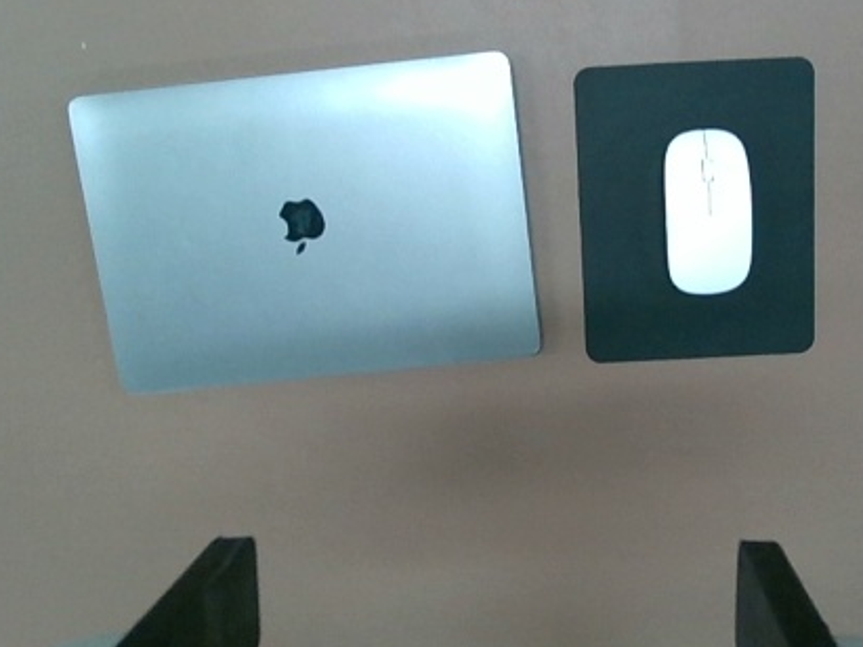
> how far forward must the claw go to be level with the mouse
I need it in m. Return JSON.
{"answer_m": 0.41}
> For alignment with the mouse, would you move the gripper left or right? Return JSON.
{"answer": "right"}
